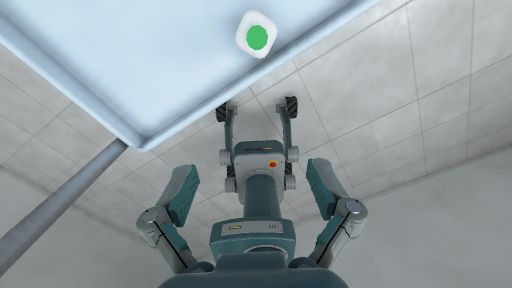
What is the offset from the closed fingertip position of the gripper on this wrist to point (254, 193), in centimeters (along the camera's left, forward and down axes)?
(0.4, 69.7, 20.4)

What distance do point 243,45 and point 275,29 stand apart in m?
0.050

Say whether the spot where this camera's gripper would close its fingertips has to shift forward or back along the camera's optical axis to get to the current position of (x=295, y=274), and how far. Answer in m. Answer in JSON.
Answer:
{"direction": "back", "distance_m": 0.067}

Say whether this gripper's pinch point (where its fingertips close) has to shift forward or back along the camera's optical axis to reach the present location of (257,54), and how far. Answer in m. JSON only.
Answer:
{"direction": "forward", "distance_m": 0.154}

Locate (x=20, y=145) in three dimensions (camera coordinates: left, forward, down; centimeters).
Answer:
(173.8, 134.8, 1.1)

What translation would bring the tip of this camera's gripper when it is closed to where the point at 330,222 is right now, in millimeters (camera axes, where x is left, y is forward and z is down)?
(-34, -42, 17)

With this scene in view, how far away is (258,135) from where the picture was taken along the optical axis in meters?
1.345

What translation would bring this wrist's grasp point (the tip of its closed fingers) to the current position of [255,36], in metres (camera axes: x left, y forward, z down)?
(-0.002, 0.110, -0.152)

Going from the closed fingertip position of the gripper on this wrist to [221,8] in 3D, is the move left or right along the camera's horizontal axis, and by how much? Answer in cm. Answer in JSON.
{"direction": "left", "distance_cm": 6.1}

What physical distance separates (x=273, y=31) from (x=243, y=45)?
4.6 centimetres

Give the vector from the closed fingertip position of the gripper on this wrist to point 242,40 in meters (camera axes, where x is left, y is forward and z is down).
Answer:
(0.017, 0.143, -0.165)

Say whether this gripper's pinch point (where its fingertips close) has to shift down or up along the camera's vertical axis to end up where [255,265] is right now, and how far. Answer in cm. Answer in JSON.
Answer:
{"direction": "down", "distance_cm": 2.1}

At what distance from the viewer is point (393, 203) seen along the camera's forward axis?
158.2 cm

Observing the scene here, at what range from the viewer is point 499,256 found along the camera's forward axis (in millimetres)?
1083

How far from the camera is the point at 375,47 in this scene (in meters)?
1.038

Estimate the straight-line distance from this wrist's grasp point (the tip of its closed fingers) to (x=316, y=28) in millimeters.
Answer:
343

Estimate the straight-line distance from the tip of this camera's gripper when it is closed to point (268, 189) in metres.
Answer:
0.743

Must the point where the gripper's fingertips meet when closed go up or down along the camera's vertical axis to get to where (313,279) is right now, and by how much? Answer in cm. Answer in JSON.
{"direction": "down", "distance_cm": 2.0}

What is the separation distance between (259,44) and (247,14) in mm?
54

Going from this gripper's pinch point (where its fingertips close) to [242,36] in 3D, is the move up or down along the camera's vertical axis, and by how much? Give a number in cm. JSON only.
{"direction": "up", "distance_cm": 16.9}
